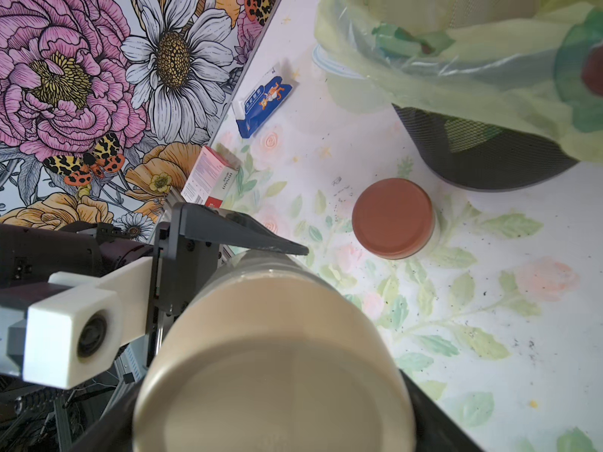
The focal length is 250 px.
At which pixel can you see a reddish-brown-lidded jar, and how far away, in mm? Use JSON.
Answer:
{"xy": [392, 217], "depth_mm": 285}

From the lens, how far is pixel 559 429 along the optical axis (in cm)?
29.1

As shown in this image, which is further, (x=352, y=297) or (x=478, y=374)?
(x=352, y=297)

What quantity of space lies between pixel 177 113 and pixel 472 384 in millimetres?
724

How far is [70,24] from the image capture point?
405 millimetres

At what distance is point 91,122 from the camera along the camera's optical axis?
48.7cm

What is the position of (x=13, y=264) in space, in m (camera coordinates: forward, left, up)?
(0.135, 0.177, -0.022)

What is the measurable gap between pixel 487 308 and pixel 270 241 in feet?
1.02

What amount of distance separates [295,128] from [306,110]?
3.6 cm

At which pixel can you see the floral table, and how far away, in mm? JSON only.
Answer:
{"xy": [544, 312], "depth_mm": 310}

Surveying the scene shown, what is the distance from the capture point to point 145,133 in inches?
22.38

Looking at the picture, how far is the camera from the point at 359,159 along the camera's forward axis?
43.7 centimetres

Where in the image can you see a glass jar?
(270, 264)

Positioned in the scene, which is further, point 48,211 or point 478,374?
point 48,211

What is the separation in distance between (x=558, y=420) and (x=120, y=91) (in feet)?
2.68

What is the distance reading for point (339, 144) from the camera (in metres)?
0.46

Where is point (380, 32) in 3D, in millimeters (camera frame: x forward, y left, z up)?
(146, -41, 97)

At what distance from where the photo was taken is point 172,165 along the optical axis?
2.133ft

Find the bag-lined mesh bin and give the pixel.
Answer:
(485,164)

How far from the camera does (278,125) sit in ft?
1.74

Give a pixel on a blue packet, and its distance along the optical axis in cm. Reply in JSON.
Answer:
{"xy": [262, 101], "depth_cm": 51.8}

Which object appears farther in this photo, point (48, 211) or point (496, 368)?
point (48, 211)
